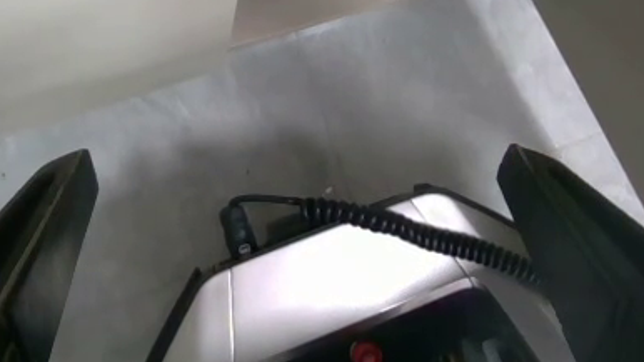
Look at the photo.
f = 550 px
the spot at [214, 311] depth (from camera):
47 centimeters.
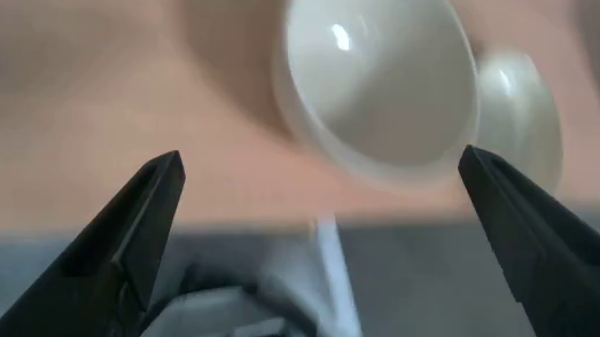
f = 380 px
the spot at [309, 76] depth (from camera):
23 centimeters.
